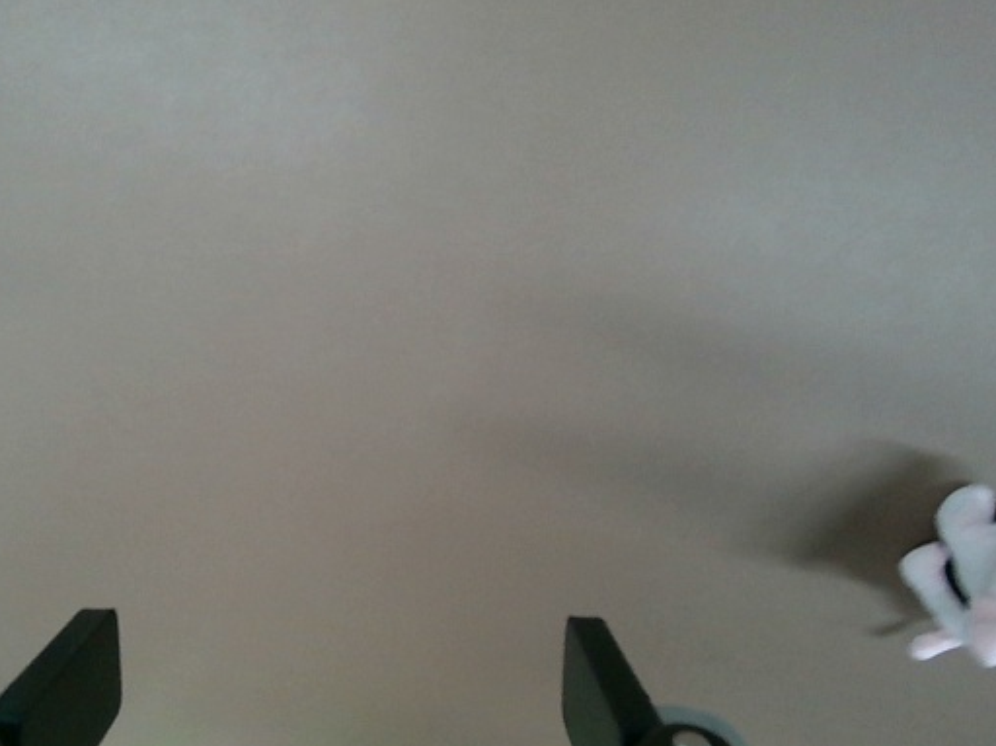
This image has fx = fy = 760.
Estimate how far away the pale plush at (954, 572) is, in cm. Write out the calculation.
Real size ≈ 11.8 cm
Edges: (954, 493), (954, 647)
Size in pixels = 647 - 493 = 154 px
Distance from the camera = focal length · real size / size in pixels = 760 · 11.8 / 154 = 58.2 cm
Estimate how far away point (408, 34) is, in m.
0.53
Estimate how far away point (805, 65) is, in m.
0.51
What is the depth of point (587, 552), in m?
0.62
